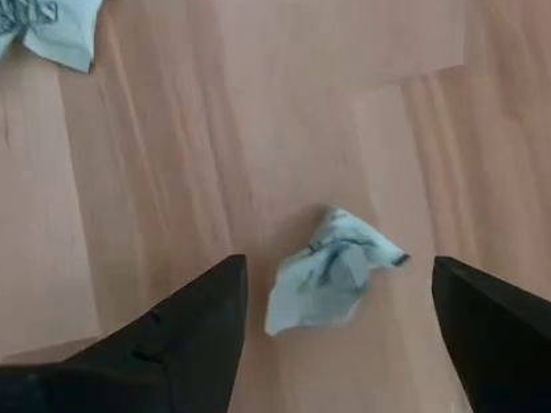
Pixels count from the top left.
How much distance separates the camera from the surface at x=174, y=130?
About 13.9 cm
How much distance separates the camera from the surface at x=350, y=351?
About 12.6 cm
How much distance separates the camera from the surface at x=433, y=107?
About 13.0 cm
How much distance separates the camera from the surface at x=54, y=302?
About 13.9 cm
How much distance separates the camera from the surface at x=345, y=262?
About 12.3 cm
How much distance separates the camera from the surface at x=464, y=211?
About 12.6 cm
